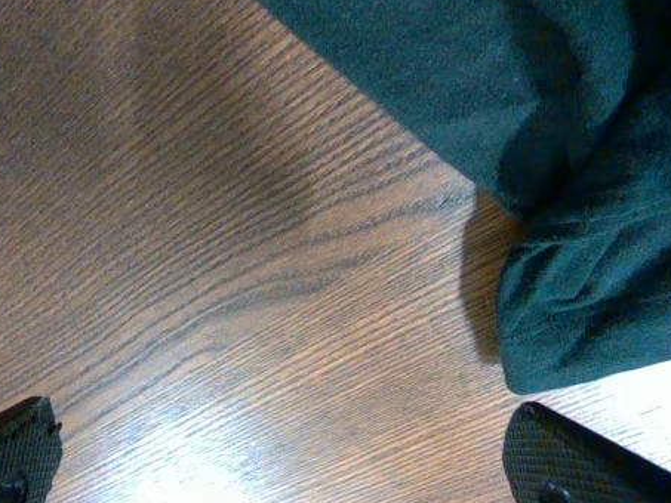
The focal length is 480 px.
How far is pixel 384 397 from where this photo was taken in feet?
0.584

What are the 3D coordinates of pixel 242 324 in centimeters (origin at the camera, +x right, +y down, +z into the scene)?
(-3.3, 2.6, 16.6)

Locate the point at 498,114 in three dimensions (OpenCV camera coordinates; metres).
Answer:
(0.043, -0.037, 0.133)

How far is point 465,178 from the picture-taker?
145 millimetres

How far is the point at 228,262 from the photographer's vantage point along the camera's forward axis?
6.18 inches

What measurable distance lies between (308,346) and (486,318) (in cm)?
6.0

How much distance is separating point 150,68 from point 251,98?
30 mm

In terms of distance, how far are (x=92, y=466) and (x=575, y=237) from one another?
0.203 m

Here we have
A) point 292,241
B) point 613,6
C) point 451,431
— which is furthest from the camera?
point 451,431

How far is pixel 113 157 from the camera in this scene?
0.143 metres

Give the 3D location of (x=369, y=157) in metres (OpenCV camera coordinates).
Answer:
(0.010, -0.028, 0.143)

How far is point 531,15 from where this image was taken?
12.0 centimetres

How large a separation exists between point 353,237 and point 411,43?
0.058 m

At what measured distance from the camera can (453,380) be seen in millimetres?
175

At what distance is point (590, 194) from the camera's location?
4.89 inches

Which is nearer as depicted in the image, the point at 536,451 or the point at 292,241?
the point at 536,451

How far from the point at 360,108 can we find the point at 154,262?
84mm

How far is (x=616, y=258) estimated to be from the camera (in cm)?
14.5

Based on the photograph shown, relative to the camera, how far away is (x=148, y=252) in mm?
156

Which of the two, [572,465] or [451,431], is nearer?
[572,465]

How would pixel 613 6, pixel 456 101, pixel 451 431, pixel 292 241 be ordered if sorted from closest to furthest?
pixel 613 6, pixel 456 101, pixel 292 241, pixel 451 431

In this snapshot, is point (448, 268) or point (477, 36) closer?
point (477, 36)

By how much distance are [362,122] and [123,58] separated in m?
0.071
